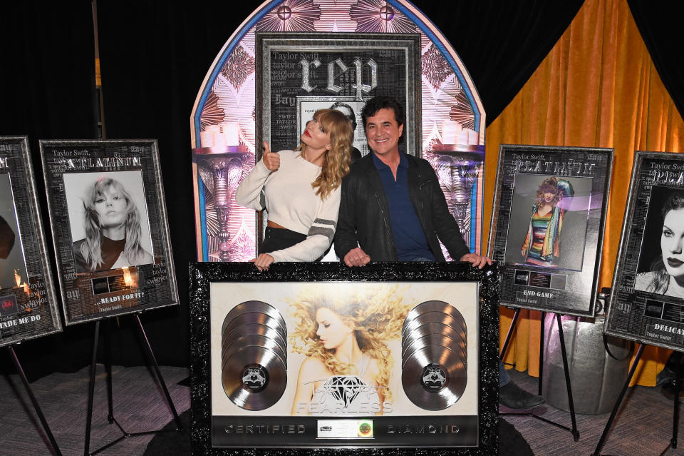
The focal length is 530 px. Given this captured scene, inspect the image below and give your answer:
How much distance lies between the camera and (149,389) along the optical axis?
3.23 m

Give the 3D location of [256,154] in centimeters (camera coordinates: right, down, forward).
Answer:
(-44, -38, 271)

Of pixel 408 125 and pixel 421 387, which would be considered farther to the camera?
pixel 408 125

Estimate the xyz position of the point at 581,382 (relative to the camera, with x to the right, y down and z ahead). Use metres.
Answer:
(1.30, 0.83, 2.85)

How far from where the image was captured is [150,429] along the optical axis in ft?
8.94

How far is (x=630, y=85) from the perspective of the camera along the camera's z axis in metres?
3.13

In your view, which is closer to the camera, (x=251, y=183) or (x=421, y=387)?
(x=421, y=387)

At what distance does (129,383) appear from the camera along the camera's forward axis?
3332 millimetres

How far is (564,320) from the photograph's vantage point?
9.54 ft

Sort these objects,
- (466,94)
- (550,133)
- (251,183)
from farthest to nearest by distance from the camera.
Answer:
1. (550,133)
2. (466,94)
3. (251,183)

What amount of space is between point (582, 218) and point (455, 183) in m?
0.62

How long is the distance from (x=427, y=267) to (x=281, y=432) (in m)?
0.81

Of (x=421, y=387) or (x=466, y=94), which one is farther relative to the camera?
(x=466, y=94)

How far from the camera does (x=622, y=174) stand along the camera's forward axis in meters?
3.18

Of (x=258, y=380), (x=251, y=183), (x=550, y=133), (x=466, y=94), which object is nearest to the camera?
(x=258, y=380)

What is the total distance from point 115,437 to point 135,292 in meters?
0.79

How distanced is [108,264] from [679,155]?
2474mm

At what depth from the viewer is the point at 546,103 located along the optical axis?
10.9 ft

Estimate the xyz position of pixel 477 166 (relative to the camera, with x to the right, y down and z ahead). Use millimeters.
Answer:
(700, -316, 2715)

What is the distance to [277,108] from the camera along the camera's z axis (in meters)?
2.68

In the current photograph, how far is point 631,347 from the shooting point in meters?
2.81

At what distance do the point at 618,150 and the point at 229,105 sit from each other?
2.31 m

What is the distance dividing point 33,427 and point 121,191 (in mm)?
1385
